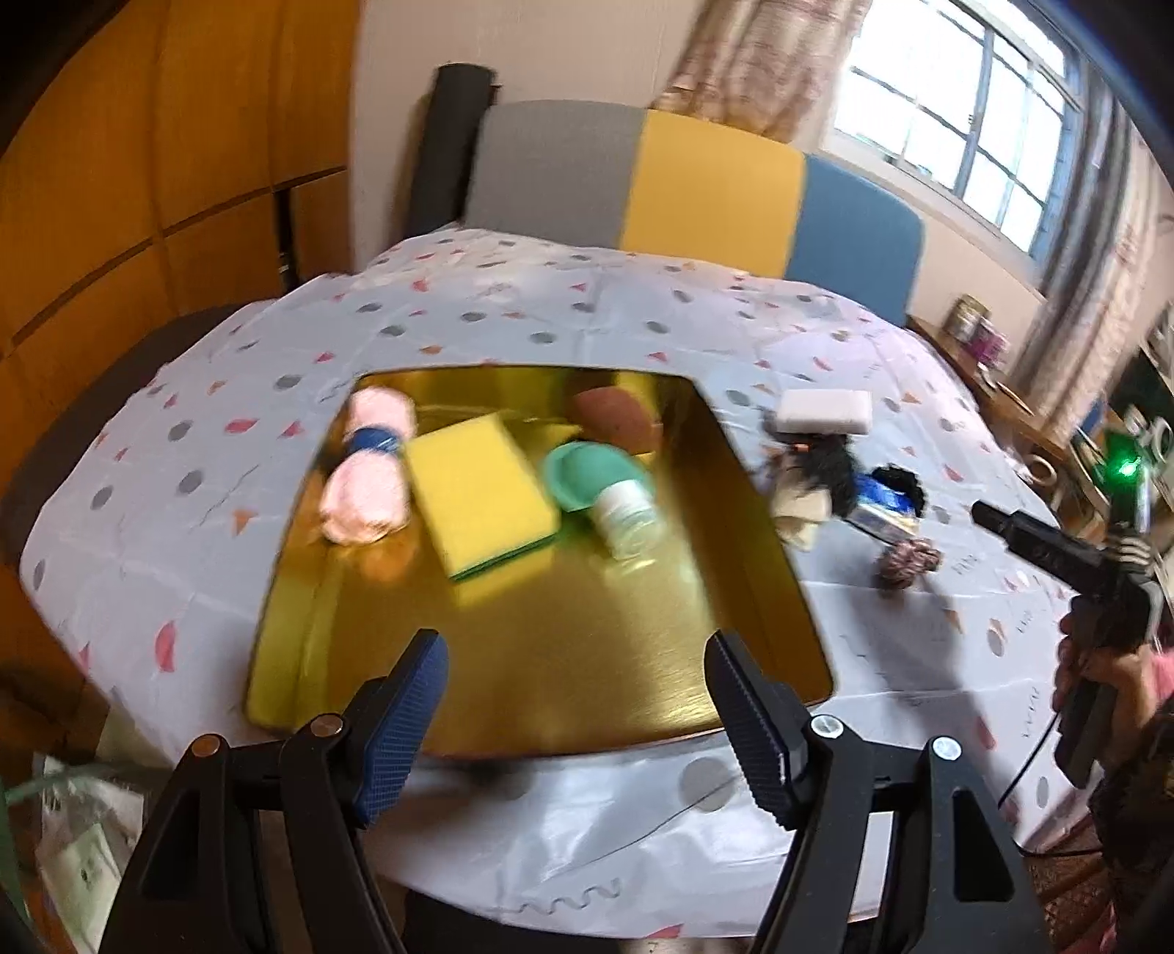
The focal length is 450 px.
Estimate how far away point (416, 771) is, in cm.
18.4
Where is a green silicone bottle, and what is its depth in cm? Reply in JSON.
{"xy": [598, 485], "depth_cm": 27.7}
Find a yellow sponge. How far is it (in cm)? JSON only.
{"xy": [477, 499], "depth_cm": 26.3}
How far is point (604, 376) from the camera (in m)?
0.35
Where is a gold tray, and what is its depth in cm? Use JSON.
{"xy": [558, 646], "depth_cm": 24.2}
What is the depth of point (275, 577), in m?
0.19
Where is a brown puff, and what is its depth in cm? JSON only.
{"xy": [613, 417], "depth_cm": 32.5}
